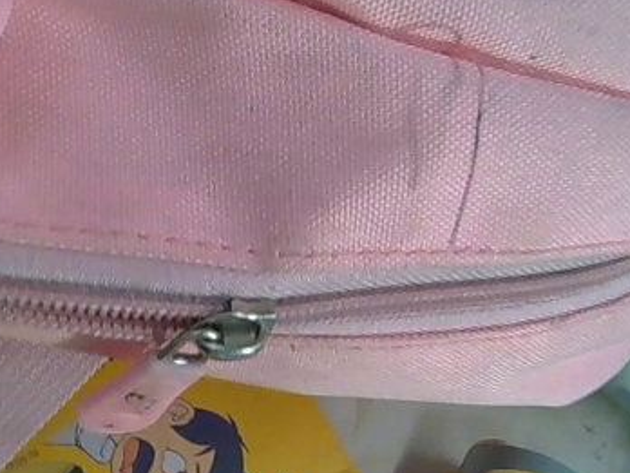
Depth estimate for the yellow cartoon book located at (317, 464), please.
Answer: 9.7 inches.
Would the spot at pixel (295, 397) be more than 20 inches from the camera in this shot? (yes/no)
Answer: No.
What is the true 3D distance from the spot at pixel (210, 265) to the yellow cartoon book located at (317, 464)?
Answer: 6.0 inches.
Depth of the spot at pixel (131, 207) from the viewer?
Answer: 4.5 inches.
Tell me how far it is between the spot at pixel (229, 203) and the spot at pixel (131, 207).
Answer: 0.6 inches.
camera to the spot at pixel (433, 412) distance pls
Answer: 11.5 inches.
